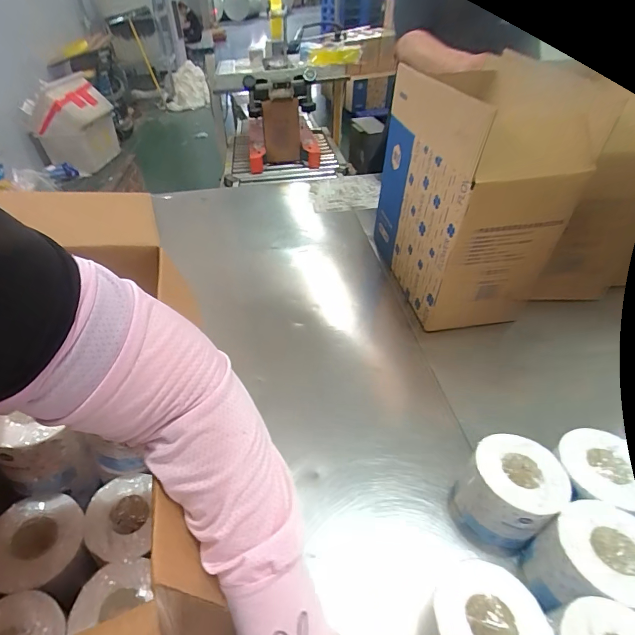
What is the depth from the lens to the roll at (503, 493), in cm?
49.0
